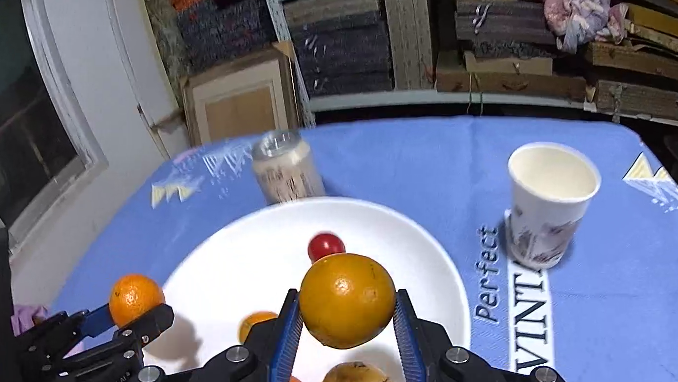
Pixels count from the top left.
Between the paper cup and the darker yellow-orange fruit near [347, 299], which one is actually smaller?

the darker yellow-orange fruit

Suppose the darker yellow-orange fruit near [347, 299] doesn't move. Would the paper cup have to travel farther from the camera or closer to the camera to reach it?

closer

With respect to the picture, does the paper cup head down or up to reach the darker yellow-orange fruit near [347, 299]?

down

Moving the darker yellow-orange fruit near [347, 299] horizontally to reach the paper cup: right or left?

right

